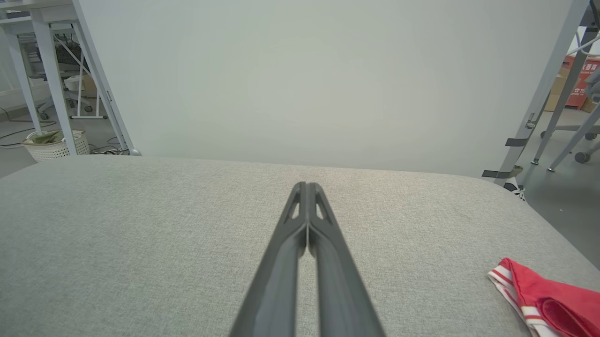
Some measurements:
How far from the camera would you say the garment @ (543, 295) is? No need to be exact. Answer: 21 cm
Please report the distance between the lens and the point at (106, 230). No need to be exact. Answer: 30 cm
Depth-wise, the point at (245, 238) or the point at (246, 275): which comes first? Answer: The point at (246, 275)
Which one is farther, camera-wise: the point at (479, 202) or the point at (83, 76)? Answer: The point at (83, 76)
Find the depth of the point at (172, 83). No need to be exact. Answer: 67 cm
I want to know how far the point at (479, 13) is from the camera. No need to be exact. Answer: 44 cm
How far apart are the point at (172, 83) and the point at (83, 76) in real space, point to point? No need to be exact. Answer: 229 cm
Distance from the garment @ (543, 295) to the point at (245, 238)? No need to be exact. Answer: 32 cm
